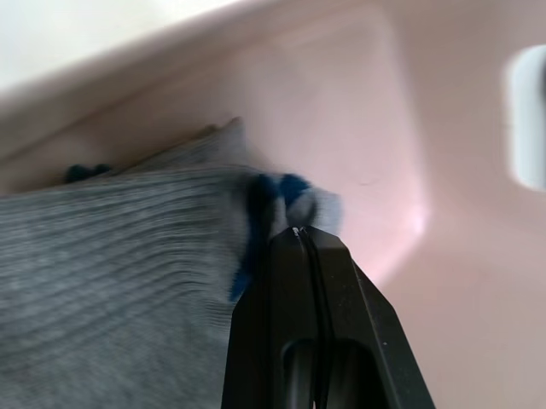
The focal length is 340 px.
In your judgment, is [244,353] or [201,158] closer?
[244,353]

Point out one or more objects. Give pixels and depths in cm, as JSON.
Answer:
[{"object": "grey sock", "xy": [112, 282], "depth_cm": 8.5}]

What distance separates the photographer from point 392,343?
0.192 feet

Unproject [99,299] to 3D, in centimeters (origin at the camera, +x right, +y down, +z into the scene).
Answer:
(-4.4, 2.4, 8.5)

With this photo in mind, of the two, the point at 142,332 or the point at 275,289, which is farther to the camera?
the point at 142,332

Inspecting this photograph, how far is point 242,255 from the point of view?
9.4 centimetres

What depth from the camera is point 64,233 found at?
0.078m

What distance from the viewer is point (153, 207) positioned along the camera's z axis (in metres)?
0.086

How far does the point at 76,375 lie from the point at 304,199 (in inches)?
3.20

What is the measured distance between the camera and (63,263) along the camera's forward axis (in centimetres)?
7.9

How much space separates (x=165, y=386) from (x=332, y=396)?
0.203 feet

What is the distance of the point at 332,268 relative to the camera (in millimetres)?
69

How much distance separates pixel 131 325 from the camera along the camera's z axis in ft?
0.301

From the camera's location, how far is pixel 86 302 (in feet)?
0.275

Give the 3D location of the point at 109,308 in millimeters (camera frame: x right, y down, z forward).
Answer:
(-42, 27, 87)

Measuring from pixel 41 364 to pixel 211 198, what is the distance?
0.200 ft

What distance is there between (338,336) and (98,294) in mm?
62
